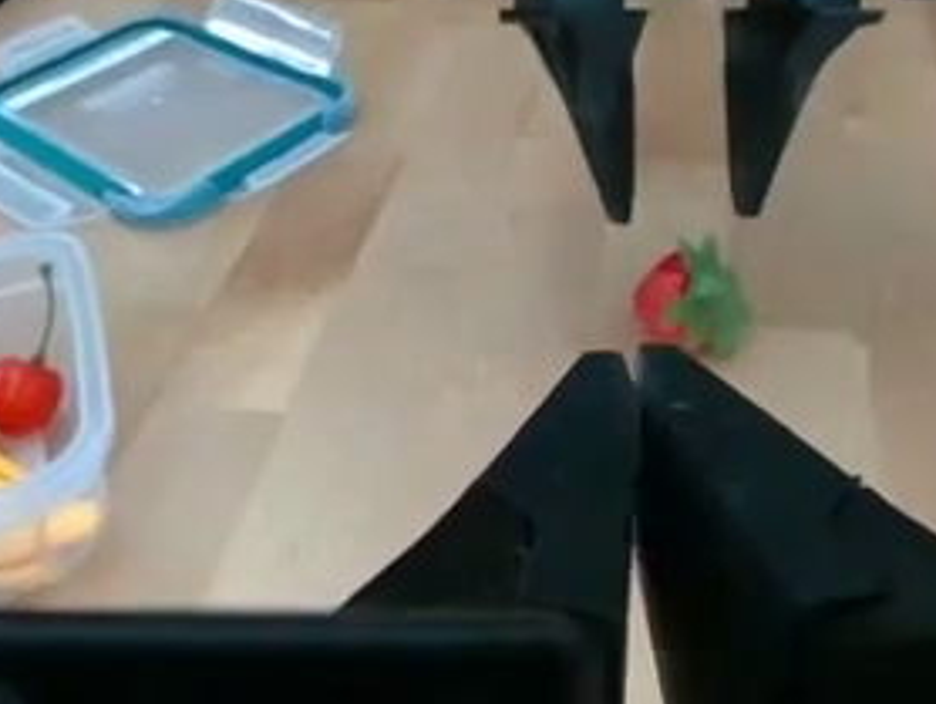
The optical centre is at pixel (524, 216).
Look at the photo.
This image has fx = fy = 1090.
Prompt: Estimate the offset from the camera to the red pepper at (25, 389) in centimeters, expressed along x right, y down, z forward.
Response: -16.0, 5.5, 34.7

